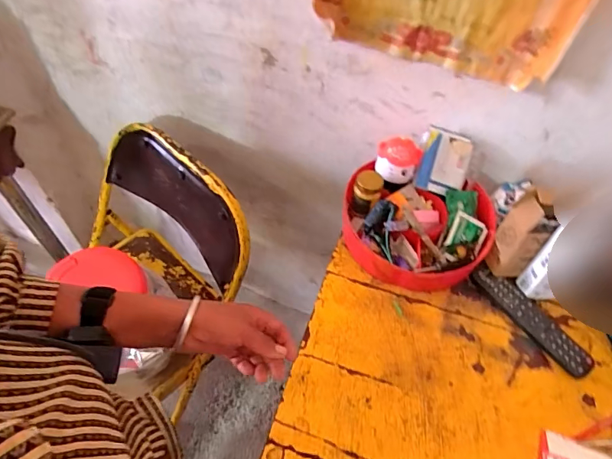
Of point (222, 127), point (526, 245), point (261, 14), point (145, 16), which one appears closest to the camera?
point (526, 245)

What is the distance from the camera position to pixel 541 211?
1.905 feet

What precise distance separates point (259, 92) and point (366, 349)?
50.3cm

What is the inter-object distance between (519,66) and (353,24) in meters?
0.25

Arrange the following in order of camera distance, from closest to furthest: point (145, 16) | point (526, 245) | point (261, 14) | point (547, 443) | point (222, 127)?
point (547, 443) < point (526, 245) < point (261, 14) < point (145, 16) < point (222, 127)

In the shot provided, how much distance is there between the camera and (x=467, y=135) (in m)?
0.73

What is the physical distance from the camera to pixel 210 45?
0.77m

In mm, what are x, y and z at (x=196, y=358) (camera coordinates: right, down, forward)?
(-233, 277, 949)

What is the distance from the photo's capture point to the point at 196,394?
134.9 cm

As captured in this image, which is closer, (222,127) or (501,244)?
(501,244)

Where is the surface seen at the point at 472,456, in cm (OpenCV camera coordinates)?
(20.5, 28.0, 53.0)

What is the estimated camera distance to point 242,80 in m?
0.81

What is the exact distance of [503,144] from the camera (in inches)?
28.29

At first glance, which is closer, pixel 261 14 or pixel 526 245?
pixel 526 245

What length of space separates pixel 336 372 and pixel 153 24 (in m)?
0.65

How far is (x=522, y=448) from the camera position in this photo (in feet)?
1.76

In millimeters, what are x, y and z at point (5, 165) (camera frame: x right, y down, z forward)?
(-625, -133, 940)

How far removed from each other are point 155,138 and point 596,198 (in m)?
0.80

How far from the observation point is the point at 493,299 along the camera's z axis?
64.8cm

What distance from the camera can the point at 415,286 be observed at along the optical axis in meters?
0.65

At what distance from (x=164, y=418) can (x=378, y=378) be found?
0.878ft

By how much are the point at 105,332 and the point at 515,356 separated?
1.734 feet

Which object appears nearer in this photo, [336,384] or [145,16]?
[336,384]
